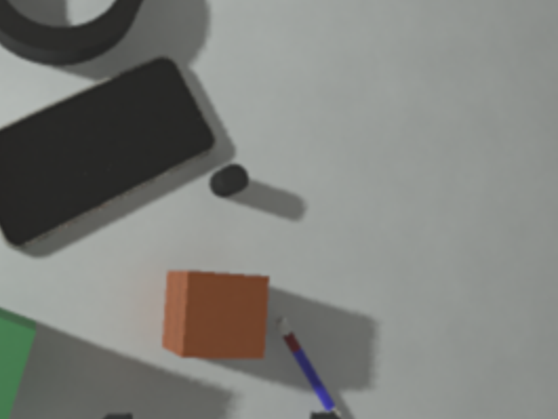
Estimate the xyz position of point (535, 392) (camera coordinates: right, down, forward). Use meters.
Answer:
(0.233, 0.165, 0.449)

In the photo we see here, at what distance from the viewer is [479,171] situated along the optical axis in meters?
0.443

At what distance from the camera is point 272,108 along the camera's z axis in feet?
1.206

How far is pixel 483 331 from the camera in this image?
1.399 feet

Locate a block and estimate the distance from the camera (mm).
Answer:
(215, 314), 288 mm

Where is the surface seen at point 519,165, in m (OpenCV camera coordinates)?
(0.215, -0.036, 0.466)

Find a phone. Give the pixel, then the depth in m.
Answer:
[87, 150], 0.304 m

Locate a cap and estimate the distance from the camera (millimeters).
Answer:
[228,180], 323 millimeters

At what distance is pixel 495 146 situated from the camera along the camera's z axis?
0.456 m

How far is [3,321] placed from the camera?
230mm

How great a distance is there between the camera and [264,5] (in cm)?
37.5

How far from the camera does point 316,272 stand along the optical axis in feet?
1.205

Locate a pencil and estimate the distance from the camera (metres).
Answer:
[306, 365], 0.349 metres

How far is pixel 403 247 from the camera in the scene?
400 millimetres
